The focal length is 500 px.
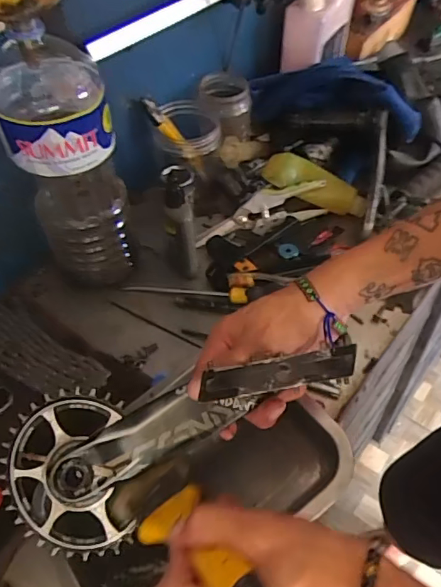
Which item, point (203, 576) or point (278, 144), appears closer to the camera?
point (203, 576)

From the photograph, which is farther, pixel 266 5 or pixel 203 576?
pixel 266 5

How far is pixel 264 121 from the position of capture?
0.78 m

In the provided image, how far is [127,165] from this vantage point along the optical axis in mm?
667

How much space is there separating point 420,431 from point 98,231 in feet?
3.98

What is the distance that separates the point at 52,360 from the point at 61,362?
1.1 cm

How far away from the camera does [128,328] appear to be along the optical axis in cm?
61.2

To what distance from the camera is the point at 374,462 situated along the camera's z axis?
1368 millimetres

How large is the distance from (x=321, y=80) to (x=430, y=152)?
7.88 inches

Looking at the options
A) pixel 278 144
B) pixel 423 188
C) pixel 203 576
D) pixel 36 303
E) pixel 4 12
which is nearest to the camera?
pixel 203 576

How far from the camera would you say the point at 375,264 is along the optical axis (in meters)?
0.38

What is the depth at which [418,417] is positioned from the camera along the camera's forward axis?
1451mm

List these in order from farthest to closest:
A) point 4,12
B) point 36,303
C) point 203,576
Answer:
point 36,303 > point 4,12 > point 203,576

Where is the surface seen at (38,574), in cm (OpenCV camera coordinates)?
(-16.1, 24.9, 43.9)

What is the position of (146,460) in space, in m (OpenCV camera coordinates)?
(-0.058, 0.130, 0.387)

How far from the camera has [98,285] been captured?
2.134ft

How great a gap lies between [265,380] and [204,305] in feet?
1.11

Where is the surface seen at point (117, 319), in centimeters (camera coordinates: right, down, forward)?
(-12.5, 3.3, 62.2)

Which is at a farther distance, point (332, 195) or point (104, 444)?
point (332, 195)

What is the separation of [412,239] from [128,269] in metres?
0.39

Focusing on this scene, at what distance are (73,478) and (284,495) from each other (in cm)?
18.4

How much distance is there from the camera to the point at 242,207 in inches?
26.89

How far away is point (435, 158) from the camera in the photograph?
75.4cm
